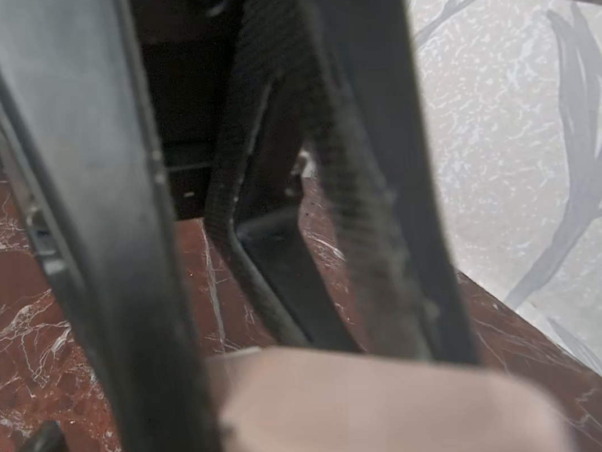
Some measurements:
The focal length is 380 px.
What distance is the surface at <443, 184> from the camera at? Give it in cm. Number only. 73.7
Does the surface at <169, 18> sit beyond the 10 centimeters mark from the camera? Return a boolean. false
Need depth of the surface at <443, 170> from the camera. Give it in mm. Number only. 733
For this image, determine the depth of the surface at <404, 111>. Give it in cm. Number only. 5.3
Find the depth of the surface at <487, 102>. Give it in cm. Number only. 68.5
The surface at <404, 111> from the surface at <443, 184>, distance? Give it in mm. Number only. 718
